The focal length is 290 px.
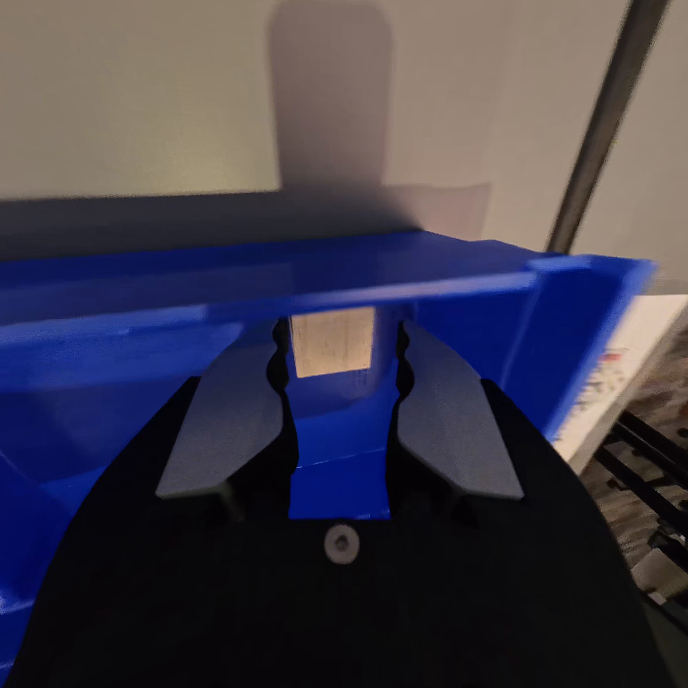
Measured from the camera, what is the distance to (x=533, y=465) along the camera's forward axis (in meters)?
0.067

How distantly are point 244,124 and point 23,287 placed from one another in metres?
0.098

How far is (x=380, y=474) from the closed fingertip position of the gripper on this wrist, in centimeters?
15.7

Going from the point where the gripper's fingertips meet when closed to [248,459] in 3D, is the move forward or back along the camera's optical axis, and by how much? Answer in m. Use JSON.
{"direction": "back", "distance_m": 0.077}

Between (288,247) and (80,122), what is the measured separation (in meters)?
0.088

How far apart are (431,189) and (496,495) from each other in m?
0.145

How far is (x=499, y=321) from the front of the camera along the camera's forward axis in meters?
0.120

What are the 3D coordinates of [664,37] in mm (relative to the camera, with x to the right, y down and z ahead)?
(152, -146, 137)

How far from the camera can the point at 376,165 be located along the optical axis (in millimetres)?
140

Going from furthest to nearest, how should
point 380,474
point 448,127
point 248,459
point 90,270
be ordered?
point 380,474, point 448,127, point 90,270, point 248,459

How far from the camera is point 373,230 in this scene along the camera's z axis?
15.6 centimetres

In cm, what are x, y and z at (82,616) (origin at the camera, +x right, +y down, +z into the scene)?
(-3.9, 4.1, 4.3)

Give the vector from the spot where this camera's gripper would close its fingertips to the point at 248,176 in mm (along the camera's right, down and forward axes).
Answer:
(-43, -65, -12)

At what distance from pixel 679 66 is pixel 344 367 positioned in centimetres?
22.8

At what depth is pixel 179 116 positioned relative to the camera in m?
0.115

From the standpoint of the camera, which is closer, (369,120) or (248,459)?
(248,459)

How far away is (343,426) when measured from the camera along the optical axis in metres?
0.231

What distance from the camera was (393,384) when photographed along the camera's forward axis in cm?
21.9

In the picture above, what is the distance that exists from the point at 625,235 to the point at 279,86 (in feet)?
0.768

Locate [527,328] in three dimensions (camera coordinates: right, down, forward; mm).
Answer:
(69, -6, 108)

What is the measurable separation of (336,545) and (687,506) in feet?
11.445

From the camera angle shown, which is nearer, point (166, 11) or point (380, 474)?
point (166, 11)

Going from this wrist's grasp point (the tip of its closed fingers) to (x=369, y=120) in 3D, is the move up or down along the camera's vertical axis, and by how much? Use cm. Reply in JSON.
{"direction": "up", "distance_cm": 9.0}

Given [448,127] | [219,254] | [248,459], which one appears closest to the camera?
[248,459]

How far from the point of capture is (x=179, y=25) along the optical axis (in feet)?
0.334

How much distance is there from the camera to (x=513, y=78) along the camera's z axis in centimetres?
13.3

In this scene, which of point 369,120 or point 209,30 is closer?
point 209,30
